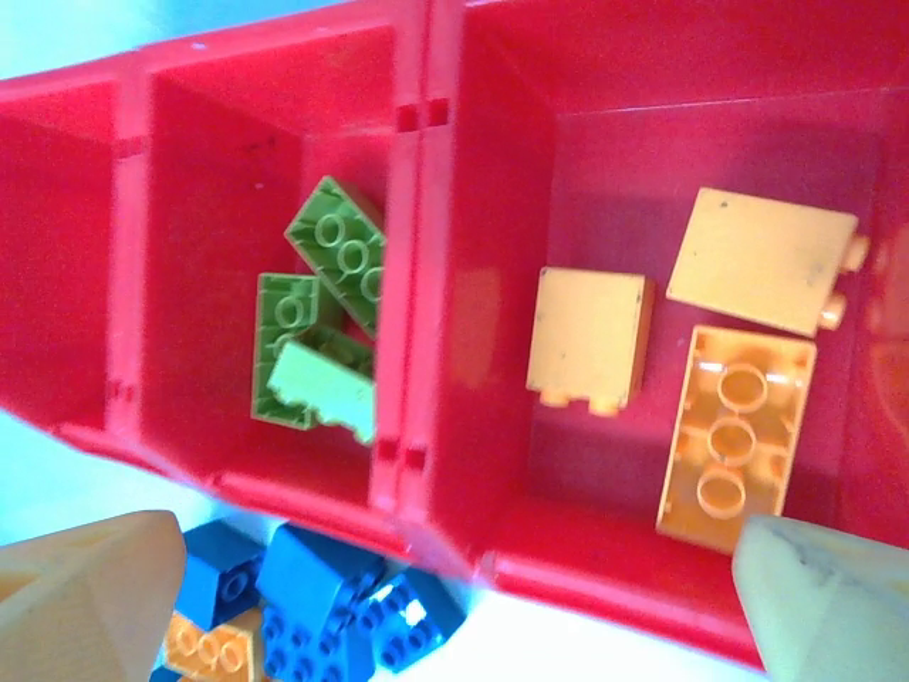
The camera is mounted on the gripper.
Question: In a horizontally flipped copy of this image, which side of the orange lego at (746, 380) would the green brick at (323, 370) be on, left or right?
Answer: Right.

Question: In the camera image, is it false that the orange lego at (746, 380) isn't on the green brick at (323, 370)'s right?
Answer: Yes.

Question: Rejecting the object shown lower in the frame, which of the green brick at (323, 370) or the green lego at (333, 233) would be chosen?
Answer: The green lego.

